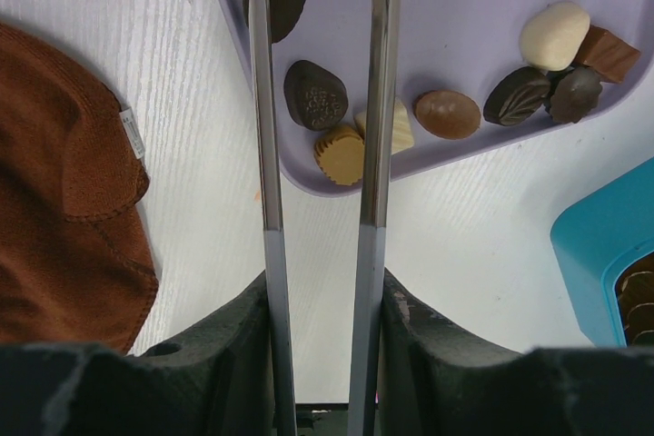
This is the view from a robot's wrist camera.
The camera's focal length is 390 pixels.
In the wrist camera image, which vertical direction is the lilac tray at pixel [457, 50] from the reddish-brown cloth at pixel [48, 279]? Reply with down or up. up
Would a rightward motion of the gripper carry it toward the lilac tray at pixel [457, 50]? Return a boolean. true
The lilac tray at pixel [457, 50] is where the reddish-brown cloth at pixel [48, 279] has to end up. Which way does it move, left or right? right
Does a 3.7 cm forward stroke of the gripper carry the fingertips past the reddish-brown cloth at pixel [48, 279]? Return a boolean. true
